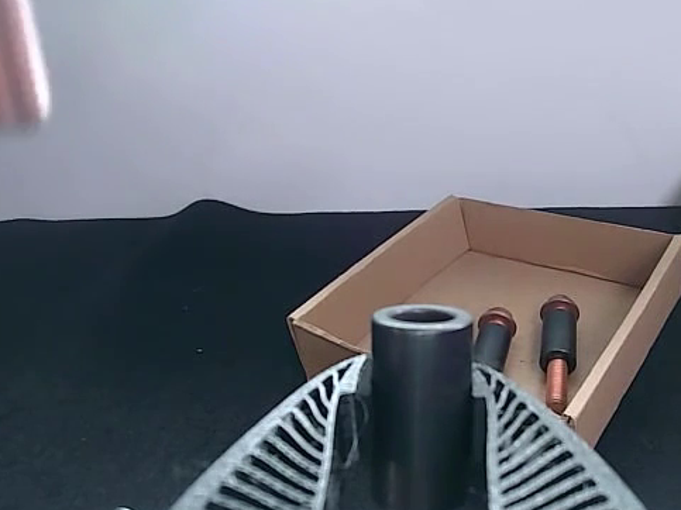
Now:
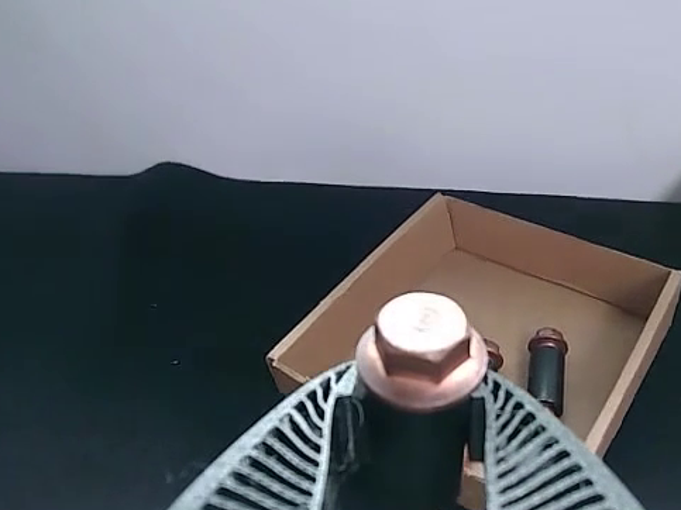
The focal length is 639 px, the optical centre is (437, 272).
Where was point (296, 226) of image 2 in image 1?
[320, 245]
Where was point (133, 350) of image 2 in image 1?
[161, 348]
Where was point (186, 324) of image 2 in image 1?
[213, 325]
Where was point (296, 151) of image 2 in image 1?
[321, 180]
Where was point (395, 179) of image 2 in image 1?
[412, 202]
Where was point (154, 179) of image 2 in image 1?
[190, 220]
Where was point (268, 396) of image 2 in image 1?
[288, 376]
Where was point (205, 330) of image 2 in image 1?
[230, 328]
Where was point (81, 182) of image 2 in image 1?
[123, 227]
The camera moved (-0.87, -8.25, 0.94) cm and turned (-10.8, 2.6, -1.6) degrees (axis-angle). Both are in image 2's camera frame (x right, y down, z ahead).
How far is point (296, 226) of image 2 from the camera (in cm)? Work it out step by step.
In image 1: (320, 245)
Lens distortion: small
Without the rotation = (320, 245) rotated by (10.8, -2.6, 1.6) degrees = (289, 117)
Parallax in y = 117 − 226 = -109 px
Pixels from centre = 117 − 272 = -155 px
Depth = (focal length × move down − pixels from centre × move ahead) / parallax = (639 × (-8.25) − (-155) × 0.94) / (-109) = (-5271.75 − (-145.7)) / (-109) = -5126.05 / (-109) = 47.0 cm
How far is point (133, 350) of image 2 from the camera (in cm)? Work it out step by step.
In image 1: (161, 348)
Lens distortion: small
Without the rotation = (161, 348) rotated by (10.8, -2.6, 1.6) degrees = (126, 219)
Parallax in y = 219 − 350 = -131 px
Pixels from centre = 219 − 272 = -53 px
Depth = (focal length × move down − pixels from centre × move ahead) / parallax = (639 × (-8.25) − (-53) × 0.94) / (-131) = (-5271.75 − (-49.82)) / (-131) = -5221.93 / (-131) = 39.9 cm
